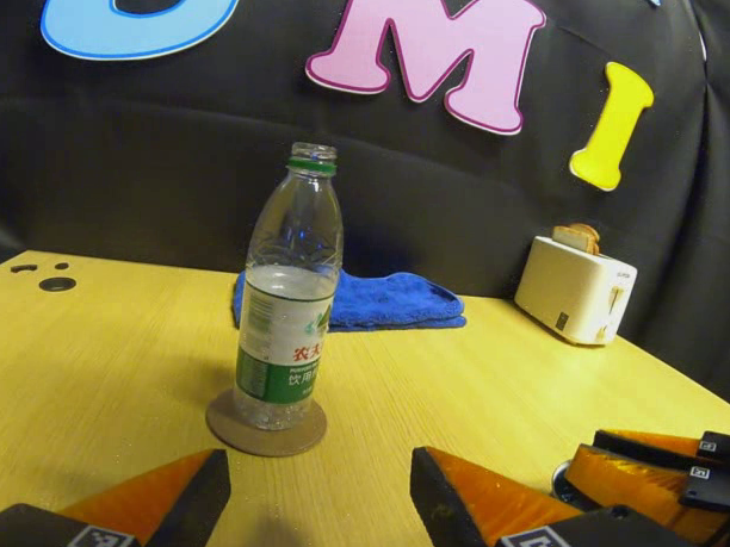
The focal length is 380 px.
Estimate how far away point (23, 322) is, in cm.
15.4
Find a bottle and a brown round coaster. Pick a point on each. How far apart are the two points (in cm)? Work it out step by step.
Bottle: pixel (294, 263), depth: about 10.2 cm
Brown round coaster: pixel (261, 442), depth: about 12.2 cm
Offset across the image: about 7.1 cm
Depth offset = 12.2 - 10.2 = 2.0 cm
Total distance = sqrt(offset across the image^2 + depth offset^2) = sqrt(7.1^2 + 2.0^2) = 7.4 cm
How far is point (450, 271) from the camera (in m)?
0.293
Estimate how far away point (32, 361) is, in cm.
13.0
